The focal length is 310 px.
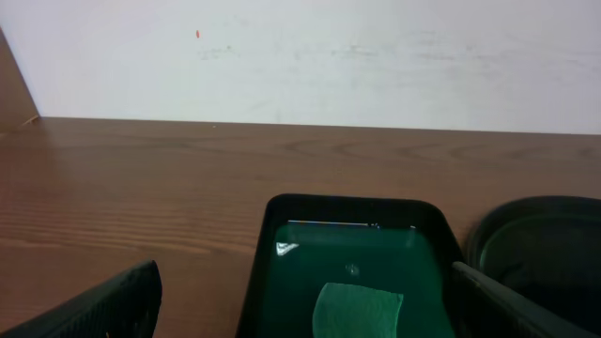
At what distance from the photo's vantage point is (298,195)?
338mm

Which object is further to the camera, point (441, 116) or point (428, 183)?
point (441, 116)

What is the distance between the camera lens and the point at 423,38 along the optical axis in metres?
0.53

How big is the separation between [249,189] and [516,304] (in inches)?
14.69

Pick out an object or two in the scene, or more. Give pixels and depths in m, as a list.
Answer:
- plain pale wall [377,56]: 0.549 m

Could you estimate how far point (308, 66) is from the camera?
55.8cm

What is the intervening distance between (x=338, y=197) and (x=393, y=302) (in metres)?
0.13

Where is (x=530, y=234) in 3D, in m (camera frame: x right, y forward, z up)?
(0.258, 0.343, -0.073)

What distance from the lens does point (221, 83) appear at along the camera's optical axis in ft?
1.90

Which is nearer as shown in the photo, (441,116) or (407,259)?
(407,259)

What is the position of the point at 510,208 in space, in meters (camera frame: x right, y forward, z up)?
(0.254, 0.370, -0.048)

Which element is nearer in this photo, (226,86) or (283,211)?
(283,211)

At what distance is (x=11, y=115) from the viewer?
564 millimetres

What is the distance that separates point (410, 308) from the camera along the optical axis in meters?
0.26

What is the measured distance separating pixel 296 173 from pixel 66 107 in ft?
1.68

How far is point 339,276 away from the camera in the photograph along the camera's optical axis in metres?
0.29

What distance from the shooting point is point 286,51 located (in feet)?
1.79

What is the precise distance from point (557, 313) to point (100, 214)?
48.2 centimetres
